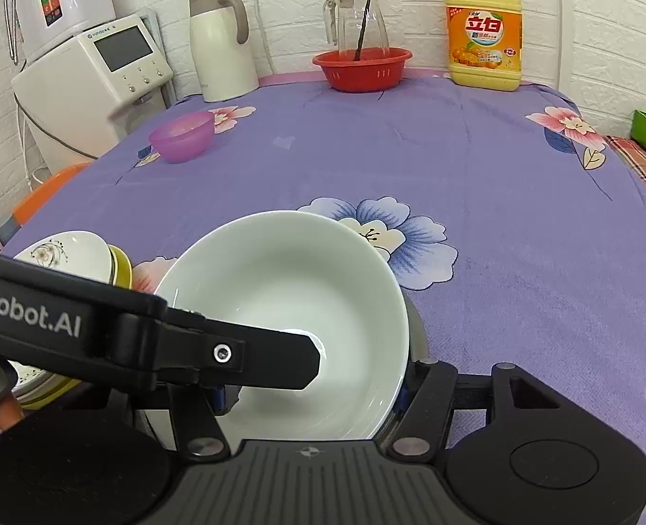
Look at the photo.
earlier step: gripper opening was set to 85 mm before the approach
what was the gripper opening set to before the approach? it was set to 85 mm.
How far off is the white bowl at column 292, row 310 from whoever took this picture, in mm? Around 147 mm
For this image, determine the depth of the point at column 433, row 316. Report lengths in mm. Around 203 mm
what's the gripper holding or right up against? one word bowl
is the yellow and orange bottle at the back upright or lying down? standing upright
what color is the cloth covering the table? the cloth is purple with flowers on it.
